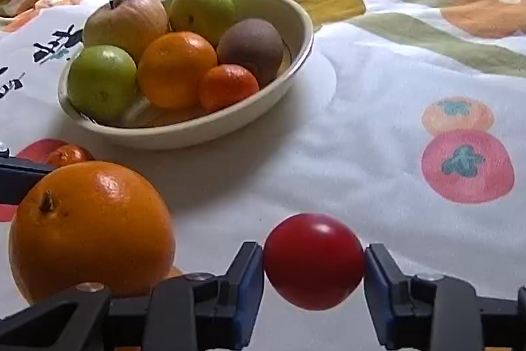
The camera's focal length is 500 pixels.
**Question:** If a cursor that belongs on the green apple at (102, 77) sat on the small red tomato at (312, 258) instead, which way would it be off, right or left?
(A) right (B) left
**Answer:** A

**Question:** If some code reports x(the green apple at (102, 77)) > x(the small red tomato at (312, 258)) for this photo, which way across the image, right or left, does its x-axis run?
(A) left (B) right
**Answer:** A

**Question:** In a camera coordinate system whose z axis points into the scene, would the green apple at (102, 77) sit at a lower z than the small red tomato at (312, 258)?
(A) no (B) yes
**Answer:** A

